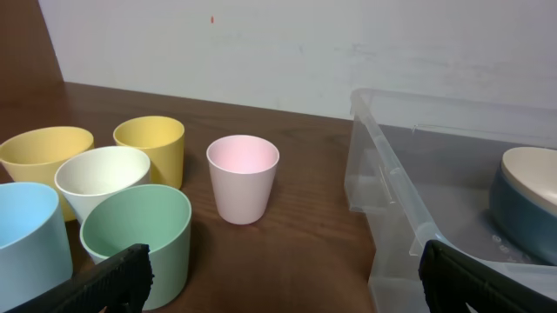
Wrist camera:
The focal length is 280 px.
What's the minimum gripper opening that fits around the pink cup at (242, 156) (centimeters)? 6.7
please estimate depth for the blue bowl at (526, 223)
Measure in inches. 12.2
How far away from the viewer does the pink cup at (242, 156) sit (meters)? 0.342
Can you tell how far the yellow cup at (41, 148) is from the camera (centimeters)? 30.6
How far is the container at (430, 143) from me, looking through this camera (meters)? 0.388
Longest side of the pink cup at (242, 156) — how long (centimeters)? 10.3
